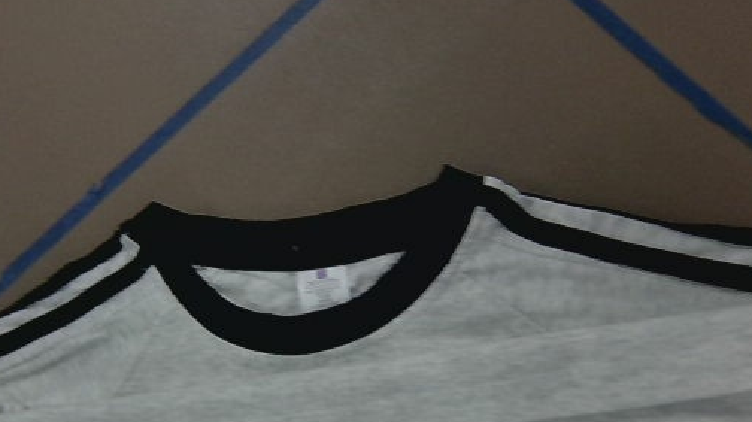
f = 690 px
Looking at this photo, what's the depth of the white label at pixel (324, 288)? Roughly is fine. 36 centimeters
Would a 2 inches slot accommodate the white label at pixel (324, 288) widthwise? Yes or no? yes
